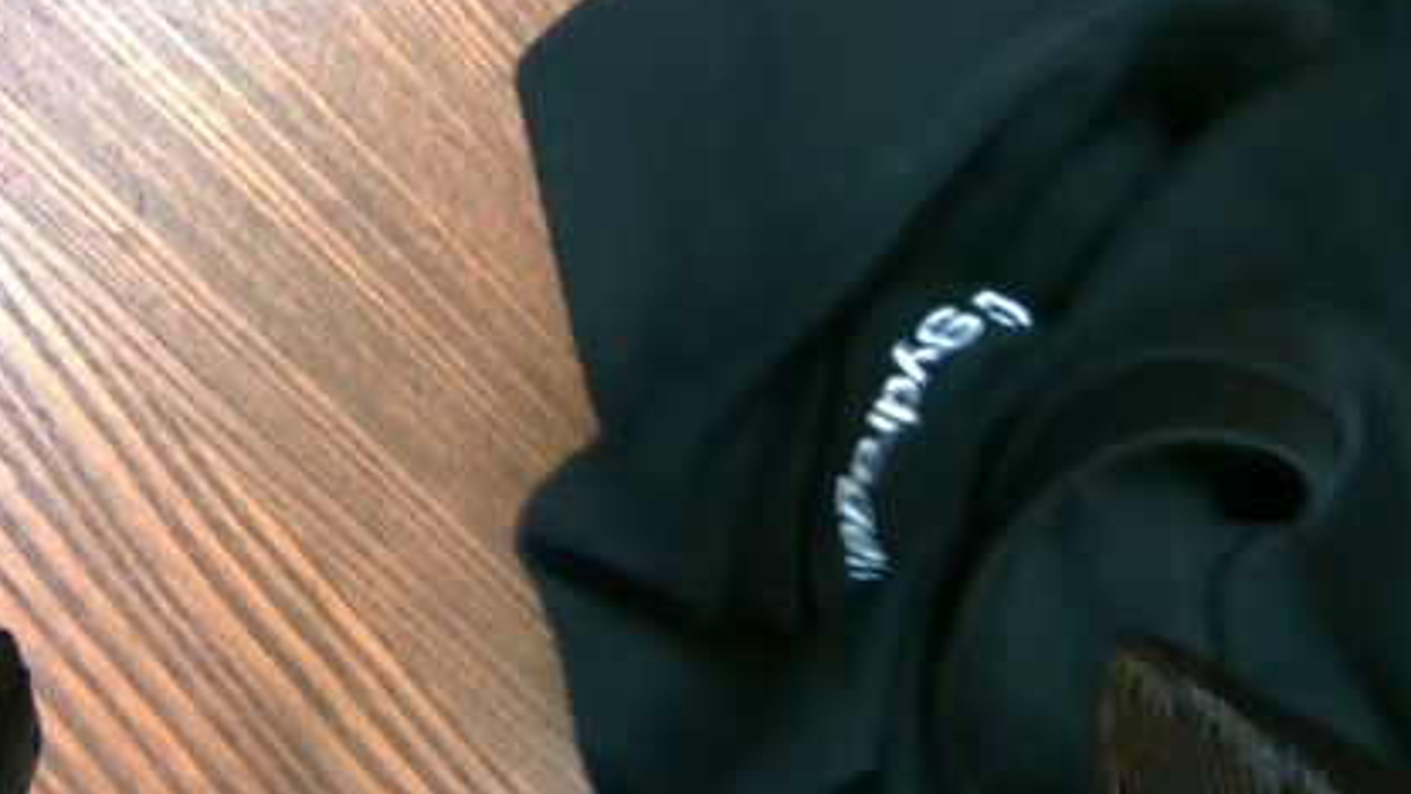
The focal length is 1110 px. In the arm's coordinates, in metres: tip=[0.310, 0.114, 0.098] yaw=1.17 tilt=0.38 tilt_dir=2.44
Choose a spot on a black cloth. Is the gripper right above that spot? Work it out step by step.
Black cloth: at (1097, 127)
Where the gripper would land: (499, 426)
Gap right in the picture ≈ 0.108 m
Gap up in the picture ≈ 0.057 m
Picture right, in the arm's axes = (cos(yaw), sin(yaw)) = (cos(1.17), sin(1.17)) = (0.390, 0.921)
Picture up, in the arm's axes = (-sin(yaw), cos(yaw)) = (-0.921, 0.390)
Move = gap right × picture right + gap up × picture up = 0.108 × (0.390, 0.921) + 0.057 × (-0.921, 0.390) = (-0.010, 0.122) m
Goal = tip + move = (0.310, 0.114) + (-0.010, 0.122) = (0.300, 0.236) m
Distance to move = √((-0.010)² + 0.122²) = 0.122 m
Lined up (within 0.02 m)? 0.122 ≥ 0.02, so no
